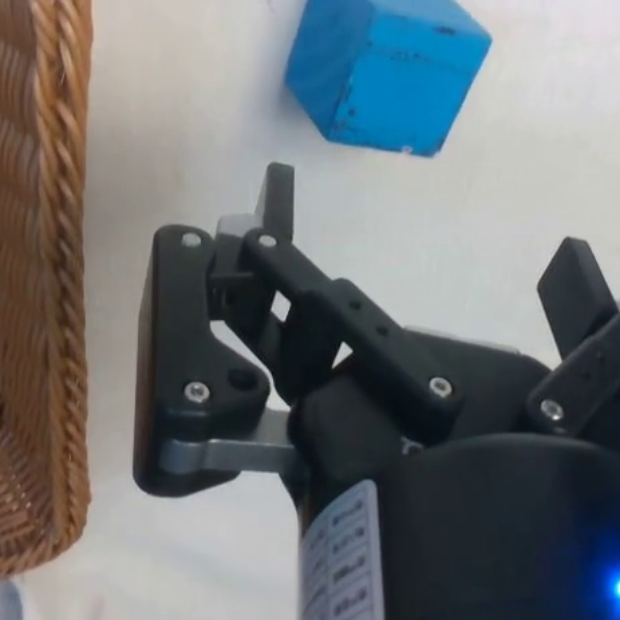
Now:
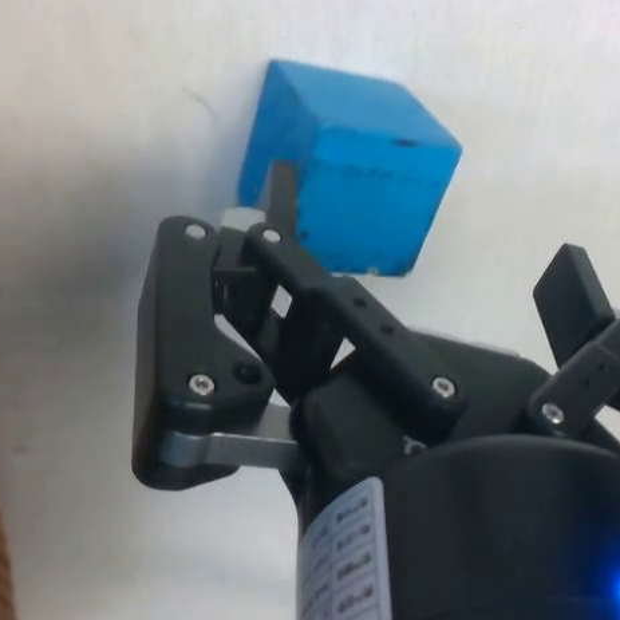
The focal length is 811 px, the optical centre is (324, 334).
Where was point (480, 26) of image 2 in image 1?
out of view
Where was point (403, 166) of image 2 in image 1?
[441, 53]
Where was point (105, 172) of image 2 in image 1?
[174, 52]
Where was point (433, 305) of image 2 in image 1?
[444, 198]
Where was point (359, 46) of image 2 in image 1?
out of view
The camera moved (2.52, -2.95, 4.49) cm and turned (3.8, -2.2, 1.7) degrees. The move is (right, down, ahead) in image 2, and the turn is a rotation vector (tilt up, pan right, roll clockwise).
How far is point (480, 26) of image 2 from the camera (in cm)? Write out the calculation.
In image 1: out of view, so can't triangulate
Depth ≈ 28.1 cm
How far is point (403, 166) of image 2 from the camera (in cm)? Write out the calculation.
In image 1: (441, 53)
Lens distortion: small
With the camera's turn undone = (441, 53) rotated by (-3.8, 2.2, -1.7) degrees = (463, 107)
Parallax in x = 463 - 403 = 60 px
Pixels from centre = 463 - 324 = 139 px
Depth = (focal length * move right - pixels from centre * move ahead) / parallax = (811 * 2.52 - 139 * 4.49) / 60 = (2043.72 - 624.11) / 60 = 1419.61 / 60 = 23.7 cm
